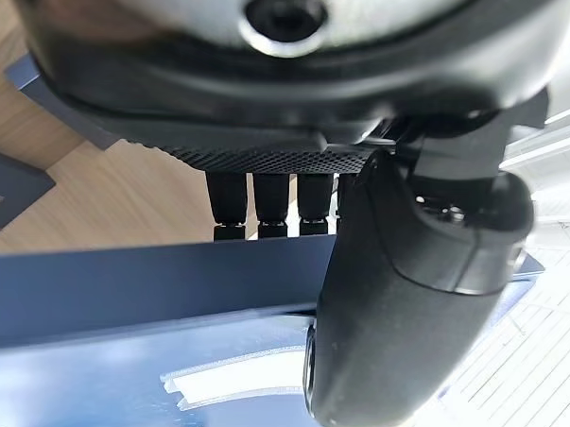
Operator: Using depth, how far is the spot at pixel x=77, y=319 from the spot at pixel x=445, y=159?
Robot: 12.8 cm
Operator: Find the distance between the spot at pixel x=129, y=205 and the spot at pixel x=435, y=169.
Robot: 64.1 cm
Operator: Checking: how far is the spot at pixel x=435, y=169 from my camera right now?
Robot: 6.1 cm
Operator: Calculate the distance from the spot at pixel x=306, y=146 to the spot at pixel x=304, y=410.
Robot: 18.0 cm
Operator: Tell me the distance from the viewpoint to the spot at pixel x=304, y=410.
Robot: 17.9 cm
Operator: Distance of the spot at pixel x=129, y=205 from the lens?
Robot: 60.0 cm
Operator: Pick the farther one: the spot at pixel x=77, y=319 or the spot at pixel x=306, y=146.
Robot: The spot at pixel x=77, y=319
